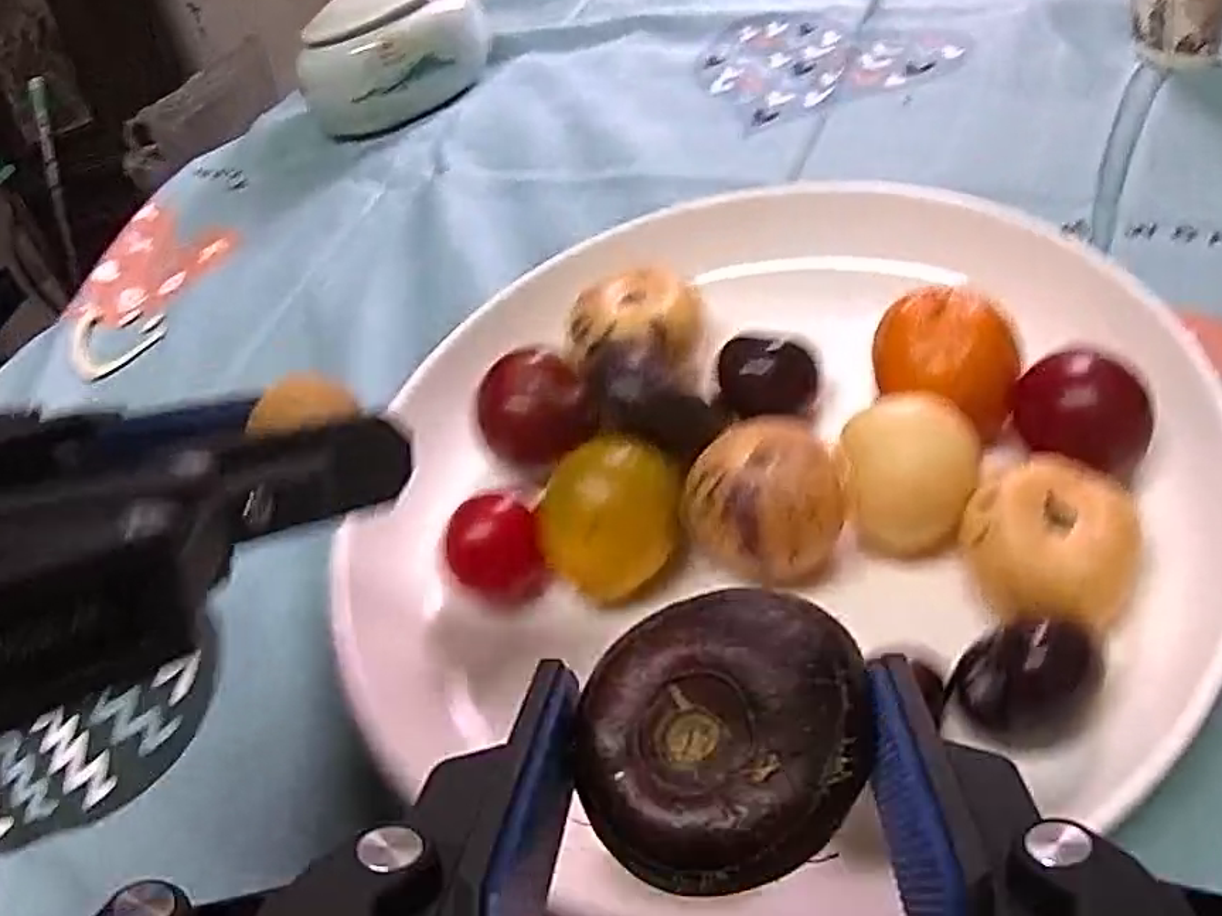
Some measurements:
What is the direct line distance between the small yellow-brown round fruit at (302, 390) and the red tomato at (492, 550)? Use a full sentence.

The vector from the small yellow-brown round fruit at (302, 390) to the red tomato at (492, 550) has a length of 8.5 centimeters.

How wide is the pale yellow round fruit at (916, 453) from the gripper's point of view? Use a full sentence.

Measured across, the pale yellow round fruit at (916, 453) comes to 3.4 centimeters.

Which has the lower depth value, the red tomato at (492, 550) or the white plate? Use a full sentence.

Out of the red tomato at (492, 550) and the white plate, closest to the camera is the red tomato.

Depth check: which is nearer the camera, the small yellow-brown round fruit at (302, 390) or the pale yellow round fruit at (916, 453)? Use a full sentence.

Of the two, the small yellow-brown round fruit at (302, 390) and the pale yellow round fruit at (916, 453), the one nearest the camera is the small yellow-brown round fruit.

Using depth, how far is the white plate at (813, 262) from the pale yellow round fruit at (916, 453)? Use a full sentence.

The vector from the white plate at (813, 262) to the pale yellow round fruit at (916, 453) has a length of 11.7 centimeters.

